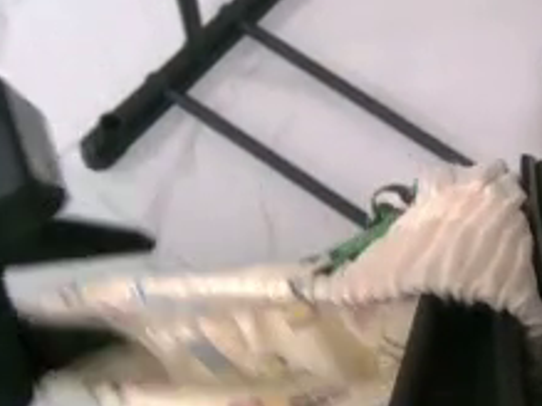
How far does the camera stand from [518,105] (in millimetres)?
1061

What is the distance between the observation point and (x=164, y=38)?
1134 mm

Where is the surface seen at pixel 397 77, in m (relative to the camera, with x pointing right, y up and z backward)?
(0.174, 0.171, -1.090)

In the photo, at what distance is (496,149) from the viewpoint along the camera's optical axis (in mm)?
1029

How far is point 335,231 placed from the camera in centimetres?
99.4

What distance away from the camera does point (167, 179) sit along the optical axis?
1042 millimetres

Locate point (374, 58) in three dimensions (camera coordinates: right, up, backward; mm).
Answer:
(146, 200, -1106)

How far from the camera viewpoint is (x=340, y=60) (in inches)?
43.59

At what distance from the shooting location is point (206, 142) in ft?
3.483

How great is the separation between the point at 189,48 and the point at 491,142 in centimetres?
40.8

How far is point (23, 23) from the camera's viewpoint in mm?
1152

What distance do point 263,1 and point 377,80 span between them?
0.191 m

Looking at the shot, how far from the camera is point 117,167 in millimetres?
1052

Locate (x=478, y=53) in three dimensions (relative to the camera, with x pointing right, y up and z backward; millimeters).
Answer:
(293, 212, -1102)

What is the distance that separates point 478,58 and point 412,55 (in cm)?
9.5
